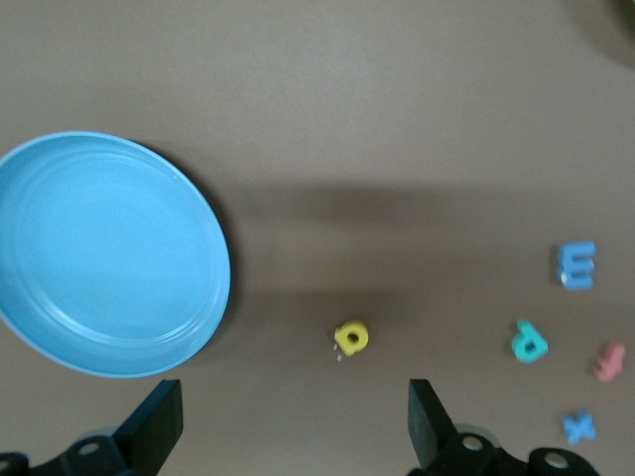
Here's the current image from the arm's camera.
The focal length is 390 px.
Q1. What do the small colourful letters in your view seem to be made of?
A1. They seem to be made of plastic.

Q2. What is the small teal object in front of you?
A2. It looks like a toy letter, shaped like a lowercase d.

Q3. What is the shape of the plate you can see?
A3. Round, like a circle

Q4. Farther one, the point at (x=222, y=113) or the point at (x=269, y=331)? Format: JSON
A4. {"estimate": "point at (x=269, y=331)"}

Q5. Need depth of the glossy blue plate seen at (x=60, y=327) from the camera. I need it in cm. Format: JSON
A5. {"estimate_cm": 32.0}

